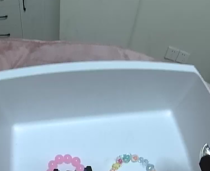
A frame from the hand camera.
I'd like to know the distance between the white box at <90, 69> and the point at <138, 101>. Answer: 10.2 cm
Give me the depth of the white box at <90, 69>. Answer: 19.5 cm
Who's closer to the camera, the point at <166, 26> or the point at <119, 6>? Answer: the point at <119, 6>
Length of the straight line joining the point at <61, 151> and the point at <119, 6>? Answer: 77.9 cm
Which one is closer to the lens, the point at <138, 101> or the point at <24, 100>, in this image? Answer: the point at <24, 100>
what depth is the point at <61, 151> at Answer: 21.6 cm
